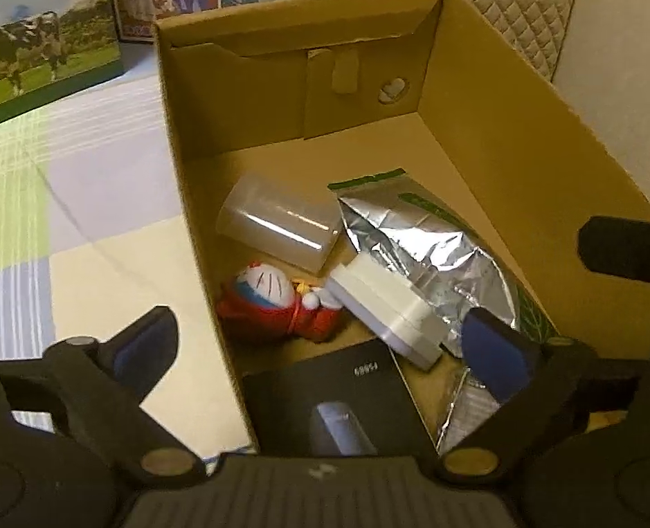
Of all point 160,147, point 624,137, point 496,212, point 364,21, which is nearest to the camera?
point 364,21

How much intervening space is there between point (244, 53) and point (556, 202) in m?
0.223

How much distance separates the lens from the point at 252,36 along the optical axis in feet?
1.012

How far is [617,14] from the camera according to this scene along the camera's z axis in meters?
0.618

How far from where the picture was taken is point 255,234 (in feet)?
1.082

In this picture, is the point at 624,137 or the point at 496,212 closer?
the point at 496,212

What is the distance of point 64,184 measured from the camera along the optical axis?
0.366 meters

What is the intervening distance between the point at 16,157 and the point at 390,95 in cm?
32.2

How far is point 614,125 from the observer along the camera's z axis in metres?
0.717

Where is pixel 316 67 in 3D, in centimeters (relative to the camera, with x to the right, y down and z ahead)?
(-0.6, -13.8, 34.6)

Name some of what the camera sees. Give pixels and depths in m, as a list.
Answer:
- cardboard box (516, 135): 0.313 m
- white plug adapter (385, 307): 0.257 m
- silver foil pouch (426, 246): 0.308 m

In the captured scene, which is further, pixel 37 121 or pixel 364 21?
pixel 37 121

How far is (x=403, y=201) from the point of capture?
33.6 cm

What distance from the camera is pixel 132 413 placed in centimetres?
7.5

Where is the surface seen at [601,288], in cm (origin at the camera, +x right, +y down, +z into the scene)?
(16.3, 1.9, 27.6)

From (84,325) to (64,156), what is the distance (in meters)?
0.157

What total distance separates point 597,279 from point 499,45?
15.9 cm

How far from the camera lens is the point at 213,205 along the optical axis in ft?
1.196
